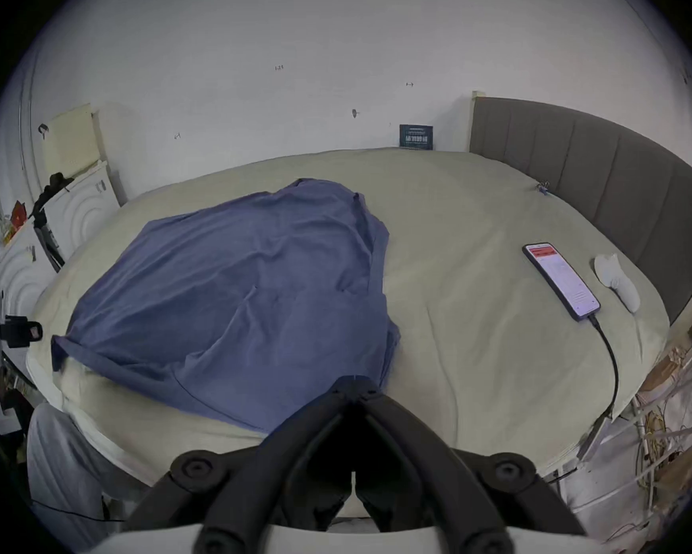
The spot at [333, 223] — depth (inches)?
Somewhere near 14.1 inches.
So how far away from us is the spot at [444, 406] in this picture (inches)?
Somewhere near 6.5 inches.
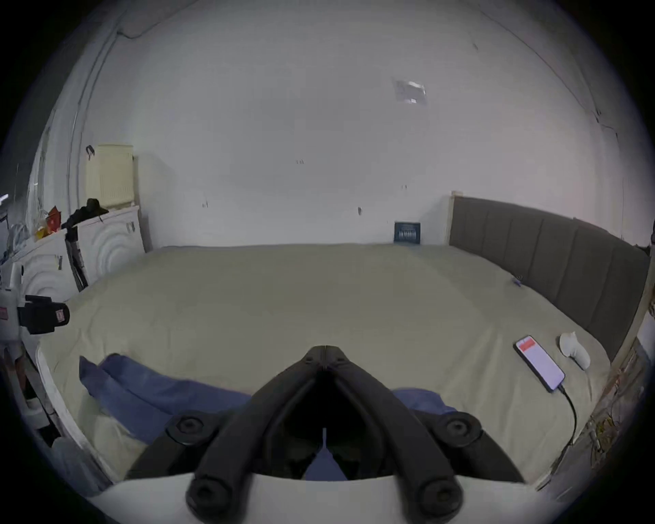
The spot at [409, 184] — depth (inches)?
Somewhere near 40.4 inches.
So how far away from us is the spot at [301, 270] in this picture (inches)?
Somewhere near 28.0 inches.
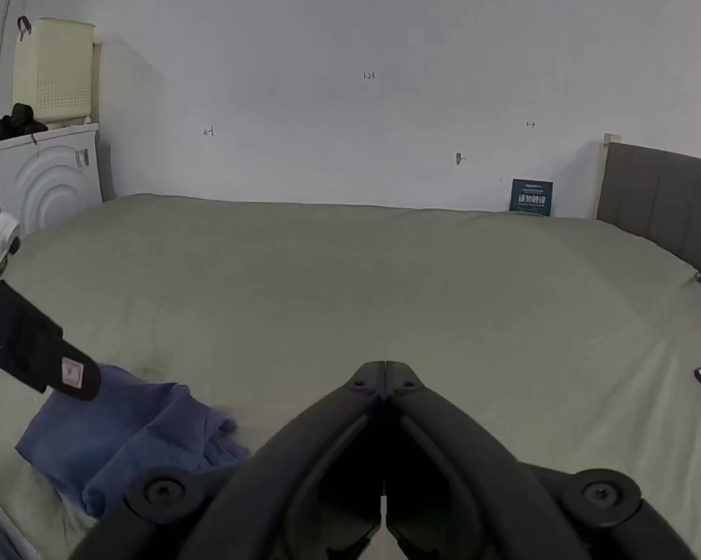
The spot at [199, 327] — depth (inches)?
Somewhere near 17.4 inches.
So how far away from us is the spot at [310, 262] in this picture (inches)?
Somewhere near 25.6 inches.
